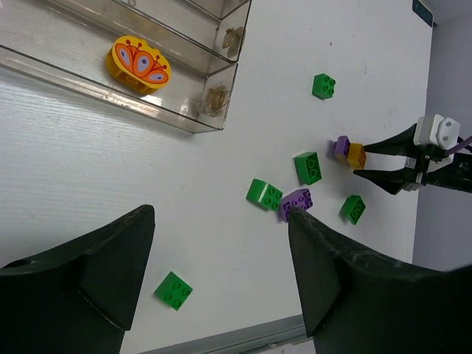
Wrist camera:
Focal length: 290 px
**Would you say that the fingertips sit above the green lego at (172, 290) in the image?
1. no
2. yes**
2

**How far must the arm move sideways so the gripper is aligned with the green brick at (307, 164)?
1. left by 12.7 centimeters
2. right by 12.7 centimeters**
2

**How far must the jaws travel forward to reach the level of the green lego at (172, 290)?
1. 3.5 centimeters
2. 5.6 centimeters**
1

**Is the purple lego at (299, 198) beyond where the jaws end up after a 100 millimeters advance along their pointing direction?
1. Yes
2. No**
1

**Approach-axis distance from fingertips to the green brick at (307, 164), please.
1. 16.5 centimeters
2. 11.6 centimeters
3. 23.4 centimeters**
3

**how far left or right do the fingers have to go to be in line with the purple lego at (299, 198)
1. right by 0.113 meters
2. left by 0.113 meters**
1

